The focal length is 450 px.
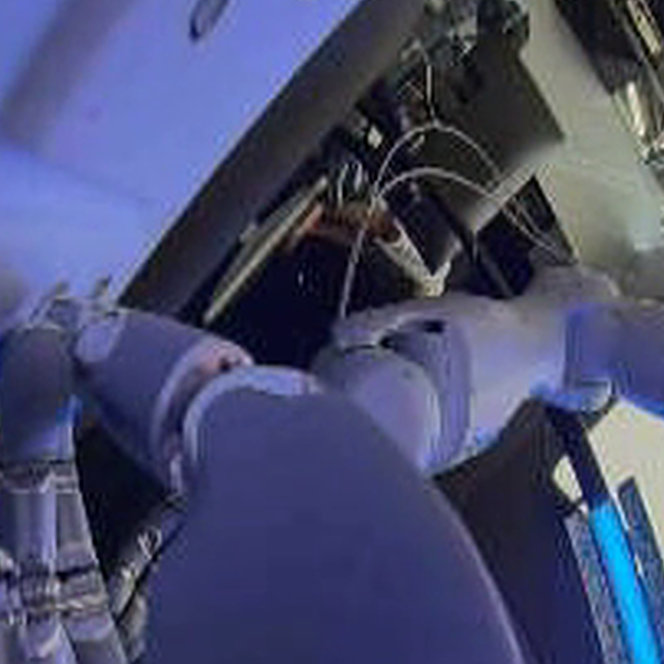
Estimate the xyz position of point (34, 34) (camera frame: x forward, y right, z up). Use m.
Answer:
(0.062, -0.045, 0.046)

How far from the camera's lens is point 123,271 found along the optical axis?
18.1 centimetres

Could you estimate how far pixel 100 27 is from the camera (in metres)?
0.070

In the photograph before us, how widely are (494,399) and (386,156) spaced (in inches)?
16.54

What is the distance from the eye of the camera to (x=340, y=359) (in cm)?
30.8

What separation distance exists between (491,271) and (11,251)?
710mm

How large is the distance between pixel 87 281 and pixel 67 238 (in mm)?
33

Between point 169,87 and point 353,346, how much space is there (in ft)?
0.732

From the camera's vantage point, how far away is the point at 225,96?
152 millimetres

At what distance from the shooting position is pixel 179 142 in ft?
0.464

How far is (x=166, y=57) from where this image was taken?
96 millimetres

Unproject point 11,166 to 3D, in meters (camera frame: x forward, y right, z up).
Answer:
(0.075, -0.062, 0.032)

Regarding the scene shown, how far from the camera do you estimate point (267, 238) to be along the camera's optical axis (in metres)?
1.421

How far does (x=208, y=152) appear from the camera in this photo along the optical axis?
18.2cm

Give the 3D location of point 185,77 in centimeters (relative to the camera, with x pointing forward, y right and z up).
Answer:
(11.2, -3.4, 5.7)

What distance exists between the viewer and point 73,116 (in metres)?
0.077

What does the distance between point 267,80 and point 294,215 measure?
1.227m
